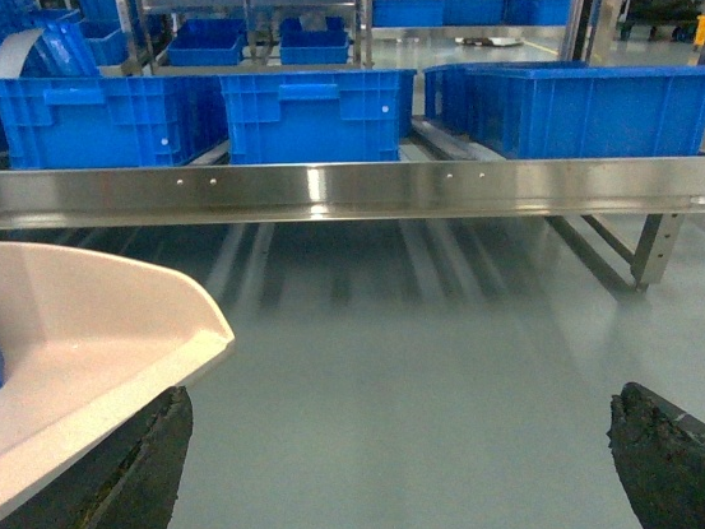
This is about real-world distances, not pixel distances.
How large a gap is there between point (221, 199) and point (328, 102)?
0.251 m

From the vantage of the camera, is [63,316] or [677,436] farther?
[63,316]

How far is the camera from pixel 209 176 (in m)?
0.891

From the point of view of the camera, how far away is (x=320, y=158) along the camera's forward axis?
90.4 centimetres

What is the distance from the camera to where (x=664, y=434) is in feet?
0.278

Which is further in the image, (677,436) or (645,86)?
(645,86)

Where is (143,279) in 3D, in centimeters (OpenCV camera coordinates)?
(-10.2, 0.8, 24.9)

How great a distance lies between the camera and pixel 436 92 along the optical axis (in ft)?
5.254

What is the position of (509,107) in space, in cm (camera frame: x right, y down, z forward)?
(31.3, -31.3, 103.4)

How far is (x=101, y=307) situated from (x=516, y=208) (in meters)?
0.777

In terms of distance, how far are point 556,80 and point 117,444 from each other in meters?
0.987

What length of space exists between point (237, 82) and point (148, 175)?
0.734ft

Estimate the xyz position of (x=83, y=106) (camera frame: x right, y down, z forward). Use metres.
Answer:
(-0.472, -0.277, 0.901)

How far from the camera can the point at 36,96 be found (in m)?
0.898

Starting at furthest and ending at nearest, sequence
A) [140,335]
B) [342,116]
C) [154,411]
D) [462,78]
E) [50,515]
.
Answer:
[462,78]
[342,116]
[140,335]
[154,411]
[50,515]

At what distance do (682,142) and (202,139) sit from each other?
3.323 feet

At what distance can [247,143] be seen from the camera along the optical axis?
2.926 ft

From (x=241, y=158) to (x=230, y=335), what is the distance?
0.704 meters

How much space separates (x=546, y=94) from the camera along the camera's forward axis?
0.926 m

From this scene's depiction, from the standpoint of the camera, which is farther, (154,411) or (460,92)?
(460,92)

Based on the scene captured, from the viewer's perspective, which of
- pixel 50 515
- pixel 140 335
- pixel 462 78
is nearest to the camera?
pixel 50 515

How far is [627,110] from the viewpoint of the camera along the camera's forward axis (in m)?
0.942

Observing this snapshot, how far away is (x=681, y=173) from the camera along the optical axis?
93.4 cm
